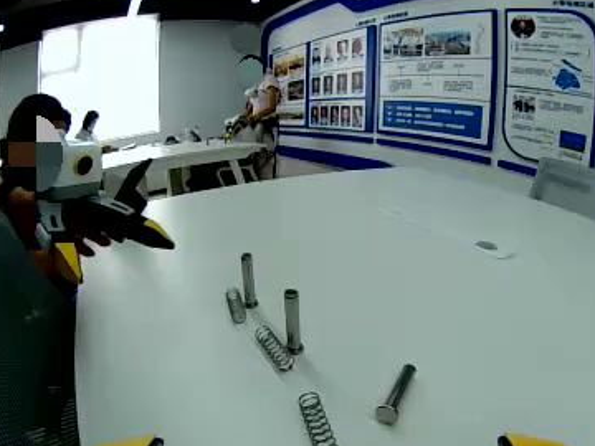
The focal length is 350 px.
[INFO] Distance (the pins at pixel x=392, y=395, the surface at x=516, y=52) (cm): 236.6
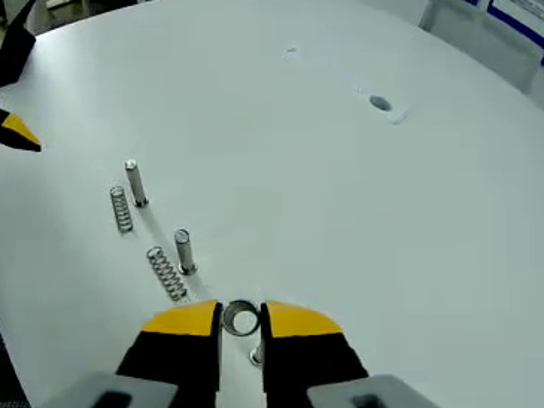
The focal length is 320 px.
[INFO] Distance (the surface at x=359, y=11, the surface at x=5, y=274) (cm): 105.4
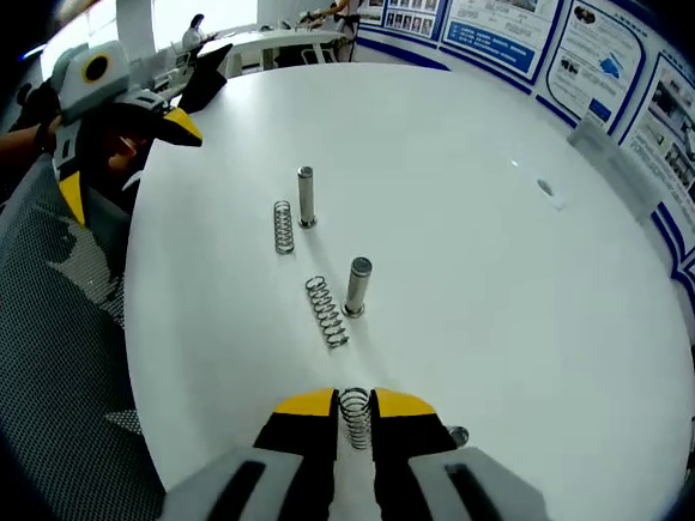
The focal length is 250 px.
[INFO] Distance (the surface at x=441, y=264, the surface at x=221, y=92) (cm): 60.9
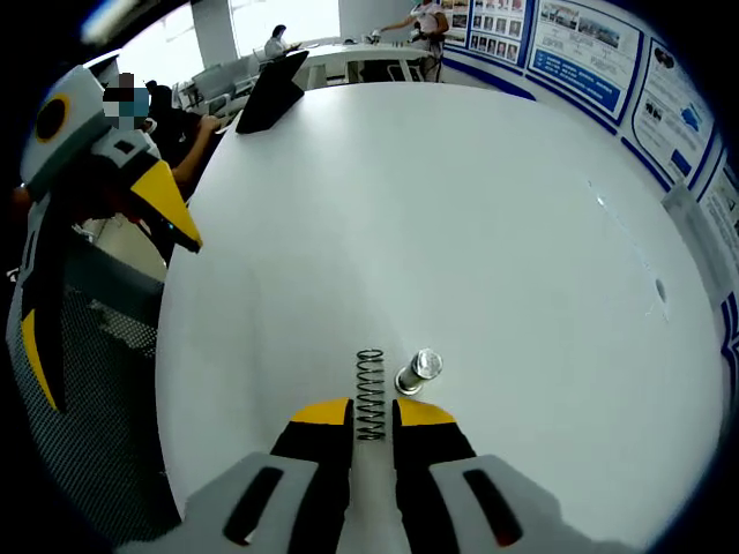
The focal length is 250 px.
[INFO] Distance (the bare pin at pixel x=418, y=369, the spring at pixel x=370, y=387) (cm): 6.0
